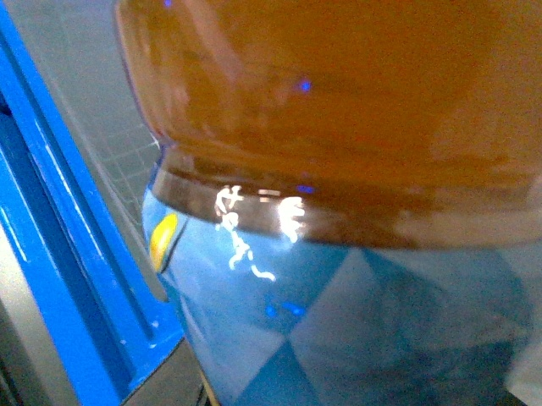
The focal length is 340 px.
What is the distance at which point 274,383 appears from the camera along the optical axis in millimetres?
80
